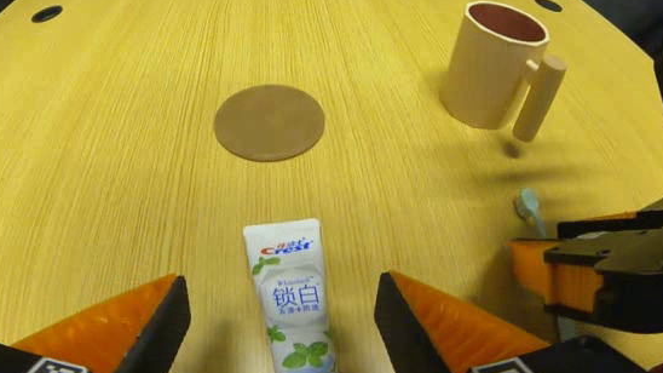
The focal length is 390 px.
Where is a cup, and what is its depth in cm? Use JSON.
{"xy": [494, 63], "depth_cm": 24.8}
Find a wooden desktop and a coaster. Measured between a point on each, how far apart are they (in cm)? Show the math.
Wooden desktop: pixel (64, 168), depth ≈ 26.4 cm
Coaster: pixel (267, 121), depth ≈ 30.0 cm
Difference in the image plane ≈ 16.3 cm
Depth difference = 30.0 - 26.4 = 3.6 cm
Straight-line distance = √(difference in the image plane² + depth difference²) = √(16.3² + 3.6²) = 16.7 cm
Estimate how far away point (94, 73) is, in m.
0.354
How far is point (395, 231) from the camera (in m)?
0.229
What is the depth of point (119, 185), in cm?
25.4
